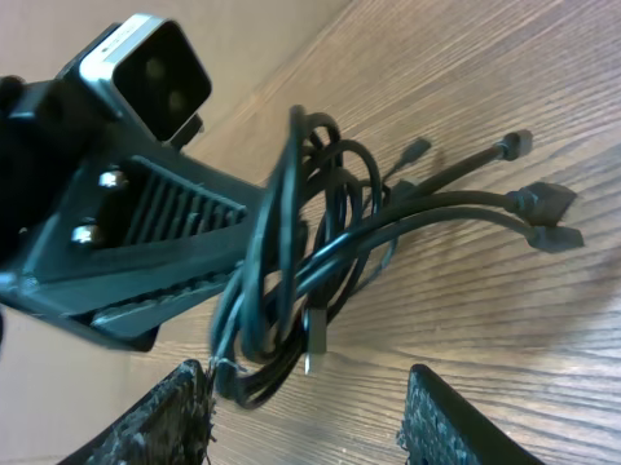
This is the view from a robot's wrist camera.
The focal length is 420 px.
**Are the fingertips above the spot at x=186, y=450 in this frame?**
Yes.

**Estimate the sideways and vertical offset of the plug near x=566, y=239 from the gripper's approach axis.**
To center the plug near x=566, y=239 on the tool axis, the gripper moves 142 millimetres right and 32 millimetres down.

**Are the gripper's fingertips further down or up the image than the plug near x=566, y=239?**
In the image, the gripper's fingertips appear further down.

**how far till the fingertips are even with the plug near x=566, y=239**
The remaining forward travel before the fingers are even with the plug near x=566, y=239 is 142 millimetres.

